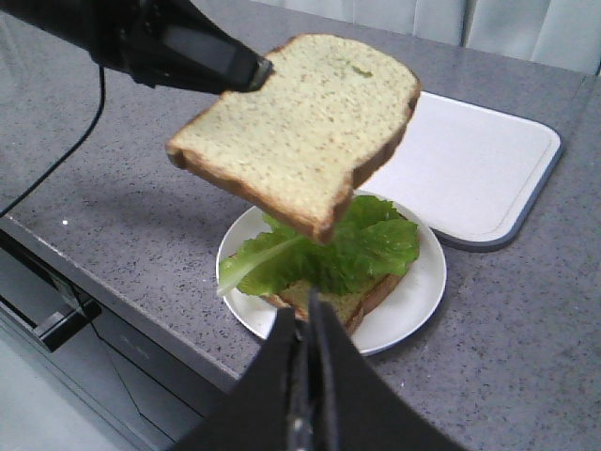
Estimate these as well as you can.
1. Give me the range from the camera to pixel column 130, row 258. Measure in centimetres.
40.8 centimetres, roughly.
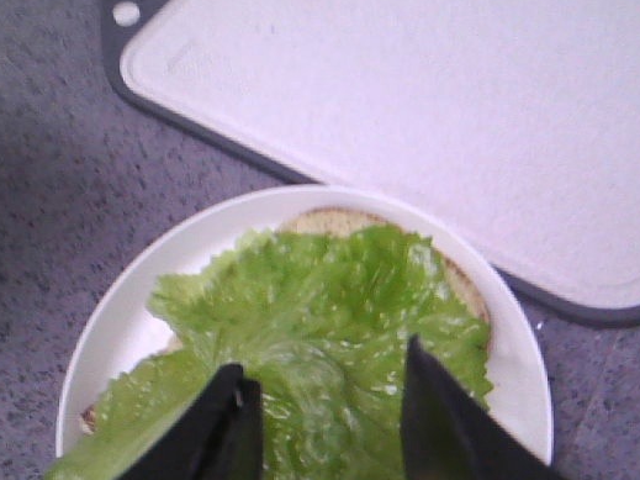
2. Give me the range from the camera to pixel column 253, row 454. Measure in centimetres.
10.3 centimetres, roughly.
